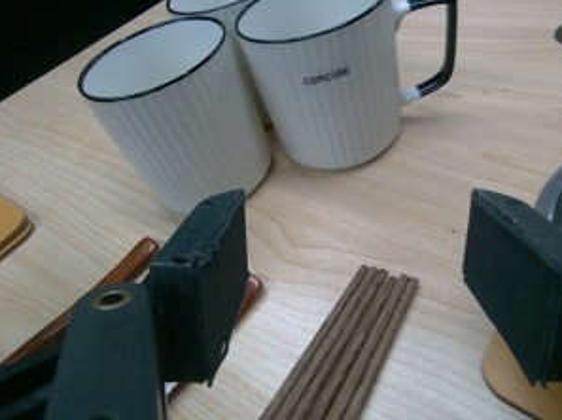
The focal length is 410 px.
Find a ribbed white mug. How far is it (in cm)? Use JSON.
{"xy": [165, 93], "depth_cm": 19.9}
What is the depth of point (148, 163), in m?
0.231
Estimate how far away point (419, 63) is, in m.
0.336
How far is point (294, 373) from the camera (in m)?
0.181
